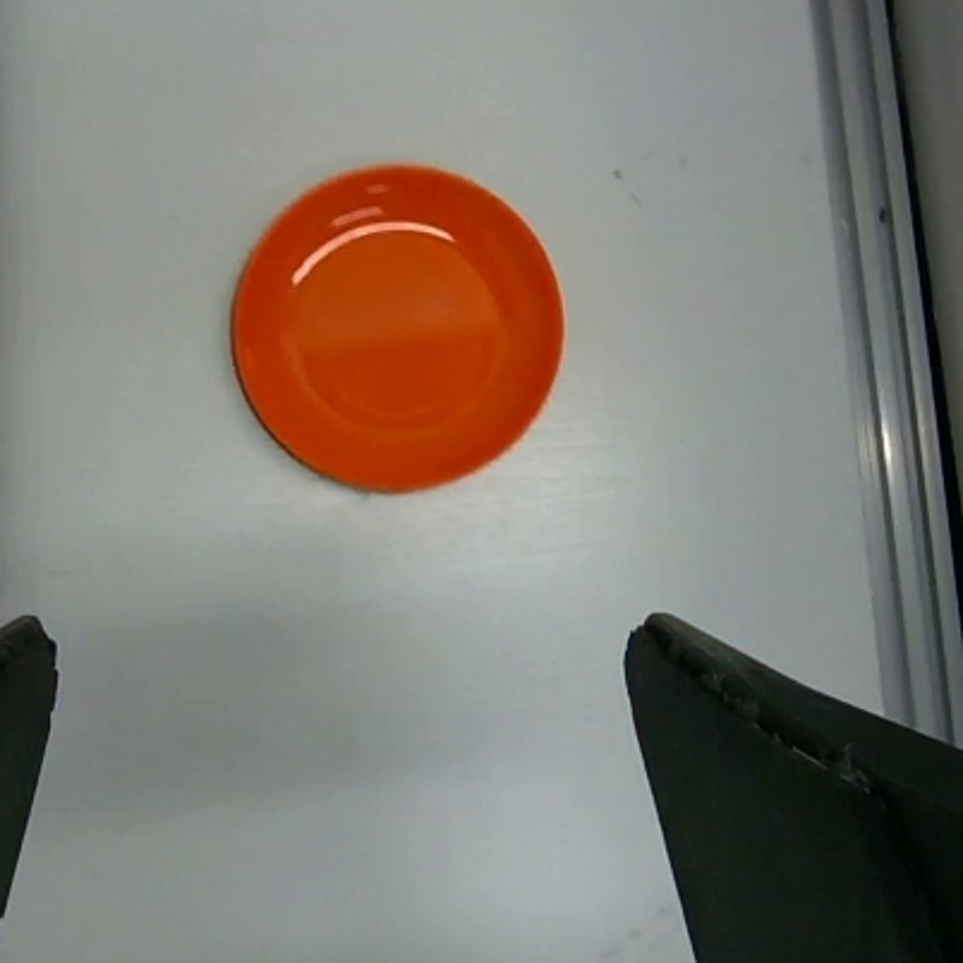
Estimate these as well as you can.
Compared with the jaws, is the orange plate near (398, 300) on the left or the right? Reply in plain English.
Looks like right.
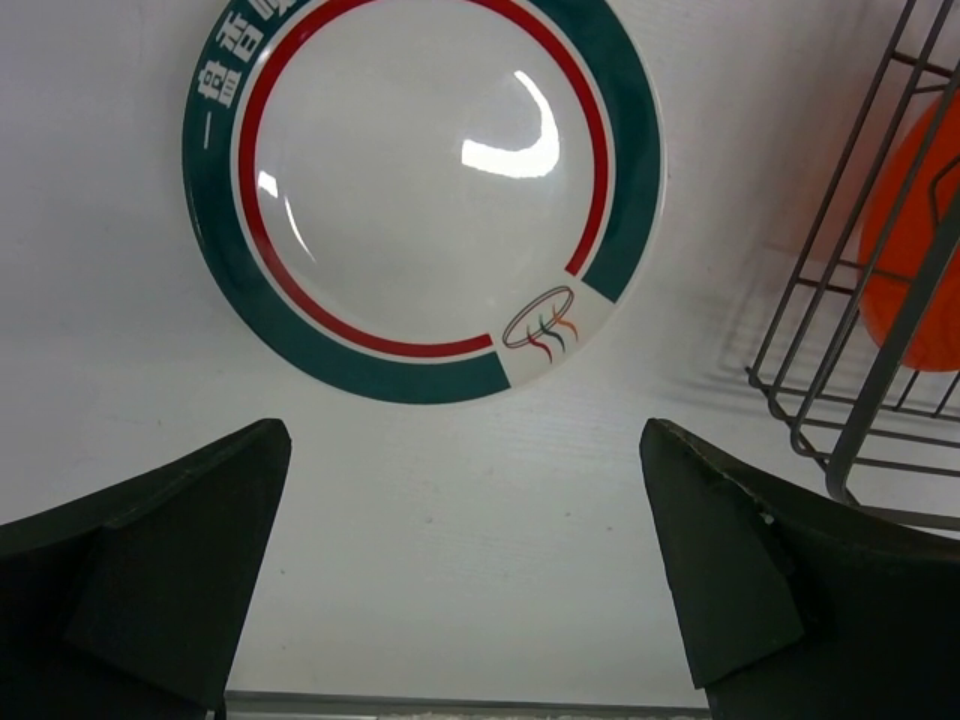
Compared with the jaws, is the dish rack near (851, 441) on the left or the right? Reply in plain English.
Looks like right.
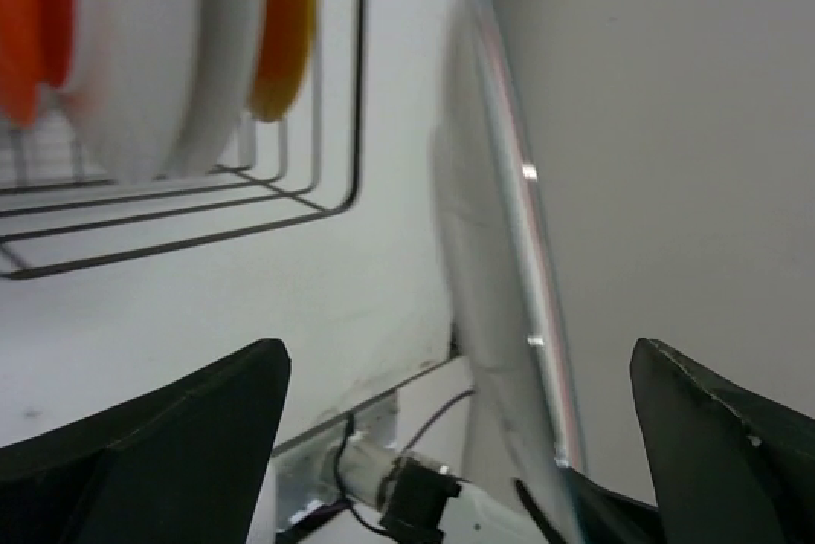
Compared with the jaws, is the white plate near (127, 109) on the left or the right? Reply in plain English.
Looks like left.
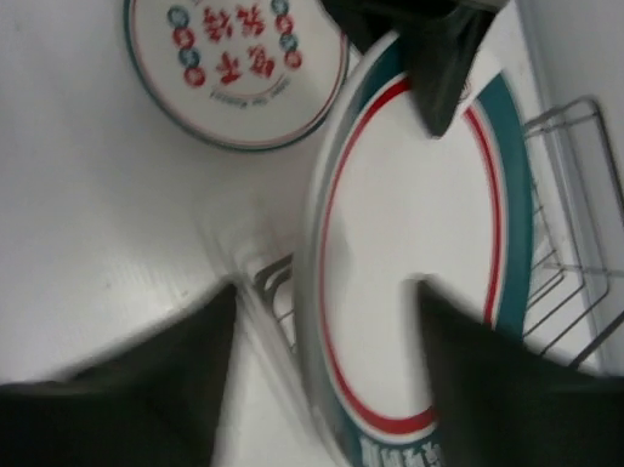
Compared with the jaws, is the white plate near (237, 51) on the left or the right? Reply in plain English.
Looks like left.
